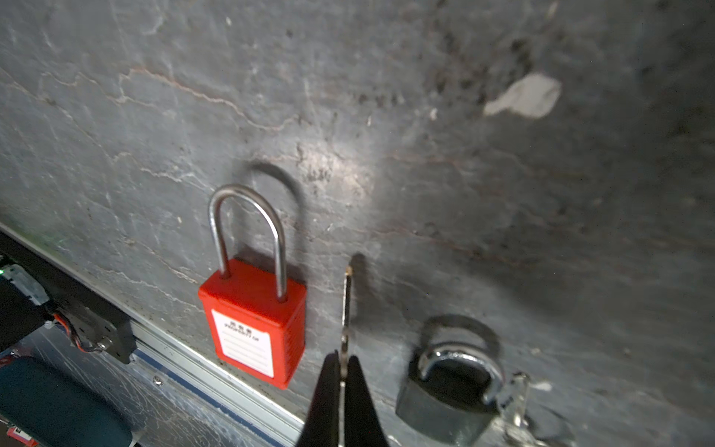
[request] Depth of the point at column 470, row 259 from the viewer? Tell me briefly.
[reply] 7.4 centimetres from the camera.
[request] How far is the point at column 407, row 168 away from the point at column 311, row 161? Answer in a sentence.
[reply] I'd say 2.9 centimetres.
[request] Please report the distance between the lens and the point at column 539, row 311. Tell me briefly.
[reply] 7.4 centimetres or so.
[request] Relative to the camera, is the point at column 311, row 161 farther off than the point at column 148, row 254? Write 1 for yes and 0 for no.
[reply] 0
